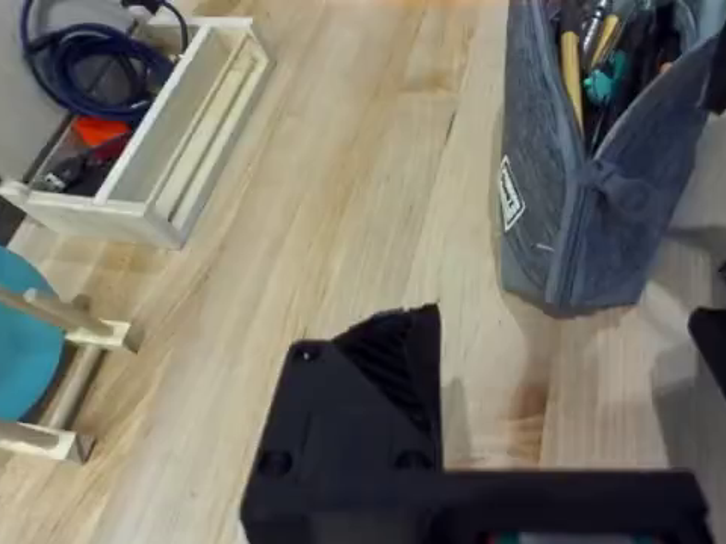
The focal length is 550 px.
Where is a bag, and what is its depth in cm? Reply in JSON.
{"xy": [586, 204], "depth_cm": 24.6}
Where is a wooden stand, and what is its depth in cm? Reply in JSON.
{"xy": [44, 438], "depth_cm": 30.1}
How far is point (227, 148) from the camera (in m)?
0.410
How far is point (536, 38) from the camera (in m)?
0.288
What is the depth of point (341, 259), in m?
0.350
